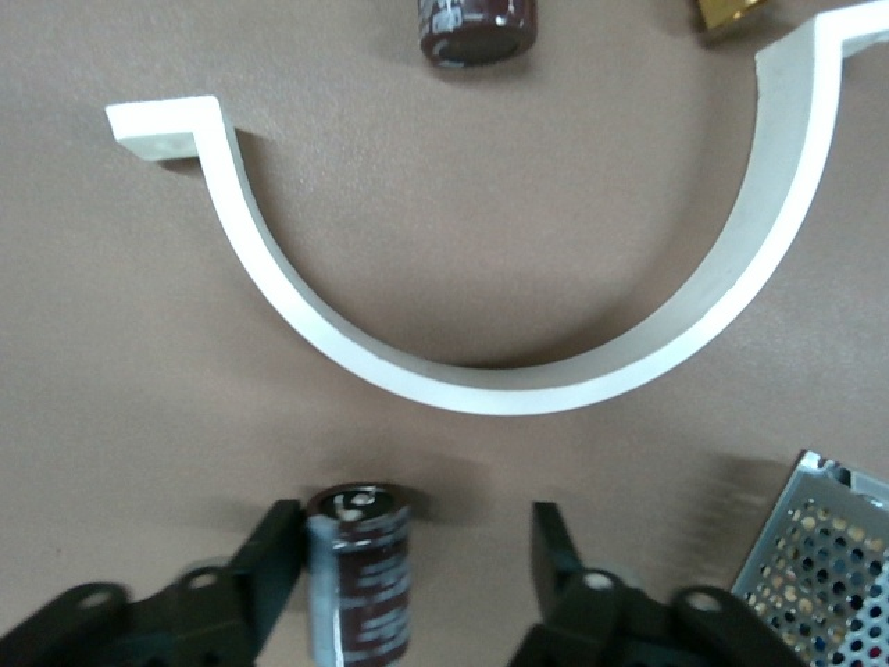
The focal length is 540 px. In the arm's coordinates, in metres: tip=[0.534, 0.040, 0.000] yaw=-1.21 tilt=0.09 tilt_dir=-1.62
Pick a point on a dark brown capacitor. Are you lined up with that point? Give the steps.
Dark brown capacitor: at (359, 570)
Going straight down, the gripper lands at: (415, 543)
Gap right in the picture ≈ -0.015 m
Gap up in the picture ≈ 0.006 m, after correcting for the viewing angle (in raw pixels, the point is below the landing spot)
Picture right, in the arm's axes = (cos(yaw), sin(yaw)) = (cos(-1.21), sin(-1.21)) = (0.353, -0.936)
Picture up, in the arm's axes = (-sin(yaw), cos(yaw)) = (0.936, 0.353)
Move = gap right × picture right + gap up × picture up = -0.015 × (0.353, -0.936) + 0.006 × (0.936, 0.353) = (0.000, 0.016) m
Goal = tip + move = (0.534, 0.040) + (0.000, 0.016) = (0.534, 0.056) m
Distance to move = √(0.000² + 0.016²) = 0.016 m
Lined up (within 0.02 m)? 0.016 < 0.02, so yes
